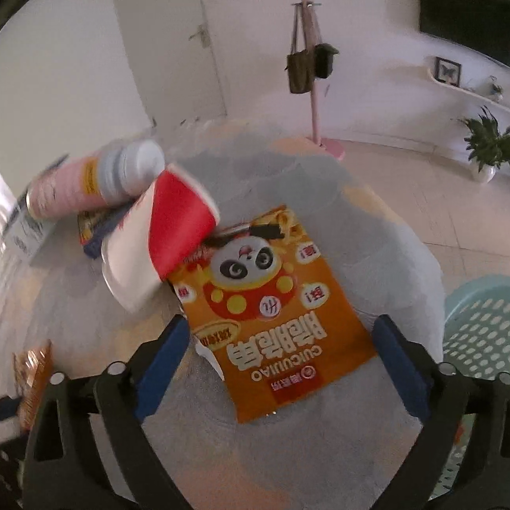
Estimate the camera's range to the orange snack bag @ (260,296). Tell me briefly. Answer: I'd estimate 12.4 centimeters.
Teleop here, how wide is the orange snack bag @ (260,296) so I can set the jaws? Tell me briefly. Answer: 7.8 centimeters or so.
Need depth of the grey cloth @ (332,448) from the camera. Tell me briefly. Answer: Approximately 8.3 centimeters.
